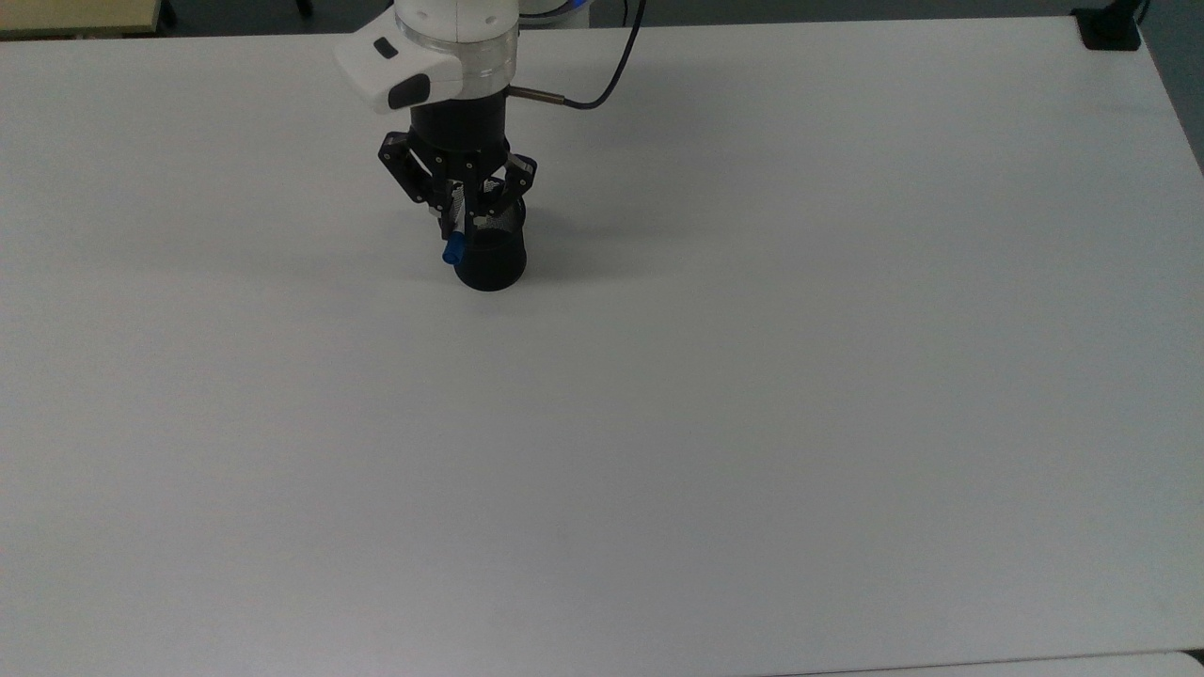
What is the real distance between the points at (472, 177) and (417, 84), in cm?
12.6
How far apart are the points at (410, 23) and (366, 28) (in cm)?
4.0
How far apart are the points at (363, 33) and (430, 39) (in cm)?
5.5
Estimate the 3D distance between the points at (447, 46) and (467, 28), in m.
0.02
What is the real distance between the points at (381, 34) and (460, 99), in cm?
7.1
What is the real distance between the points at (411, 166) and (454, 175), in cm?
4.2
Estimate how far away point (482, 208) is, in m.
0.74
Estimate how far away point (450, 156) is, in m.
0.69
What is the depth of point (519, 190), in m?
0.71
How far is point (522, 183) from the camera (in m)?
0.70
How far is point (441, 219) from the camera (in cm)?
75.2
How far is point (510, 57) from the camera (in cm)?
61.2
